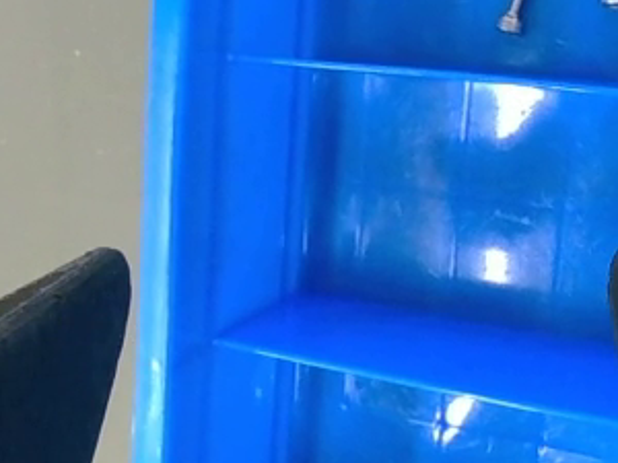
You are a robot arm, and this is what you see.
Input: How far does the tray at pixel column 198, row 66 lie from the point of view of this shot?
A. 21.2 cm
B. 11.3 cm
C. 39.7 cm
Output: A
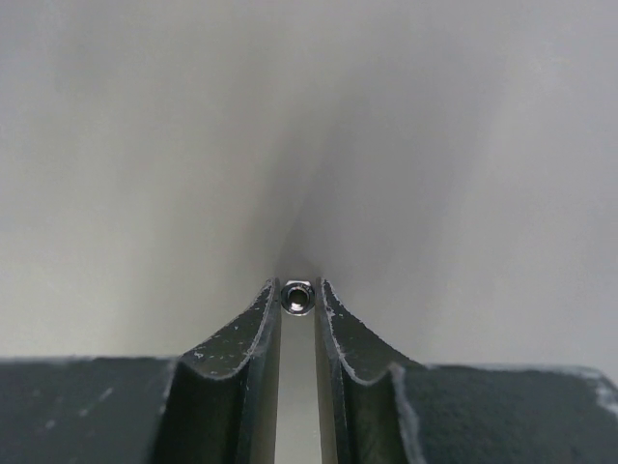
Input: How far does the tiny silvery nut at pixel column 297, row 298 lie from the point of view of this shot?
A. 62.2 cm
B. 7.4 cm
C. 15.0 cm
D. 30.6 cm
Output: C
